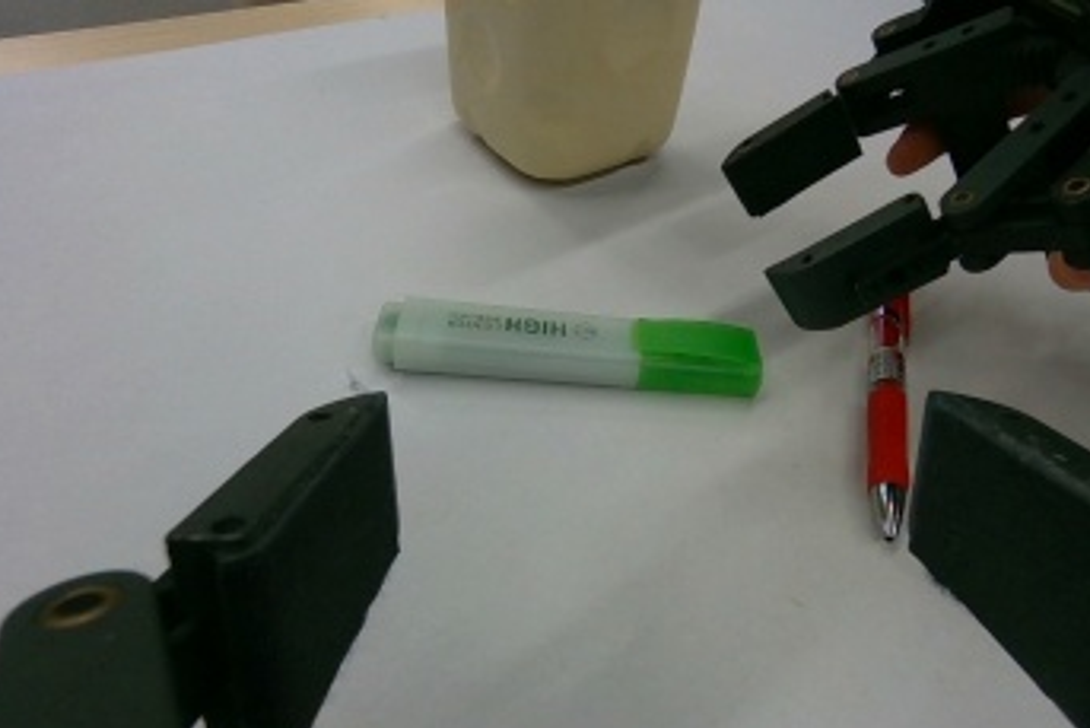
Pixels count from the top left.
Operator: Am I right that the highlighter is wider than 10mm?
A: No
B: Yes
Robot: B
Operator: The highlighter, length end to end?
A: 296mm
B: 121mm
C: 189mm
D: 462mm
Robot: B
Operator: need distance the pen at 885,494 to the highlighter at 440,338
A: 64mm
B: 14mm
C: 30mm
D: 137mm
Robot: D
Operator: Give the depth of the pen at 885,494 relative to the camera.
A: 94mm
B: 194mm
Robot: B
